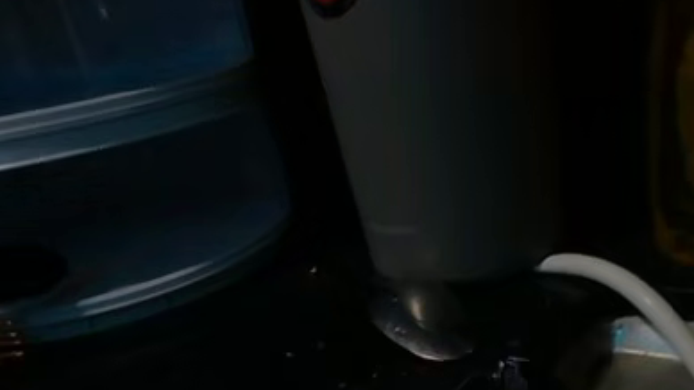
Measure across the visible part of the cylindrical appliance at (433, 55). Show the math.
Actual size ≈ 10.7 cm
Edge pixels: (323, 85), (545, 26)
Size in the image = √((545 − 323)² + (85 − 26)²) = 230 px
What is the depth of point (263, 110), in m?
0.437
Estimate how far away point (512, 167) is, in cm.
33.7
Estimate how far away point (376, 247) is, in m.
0.379
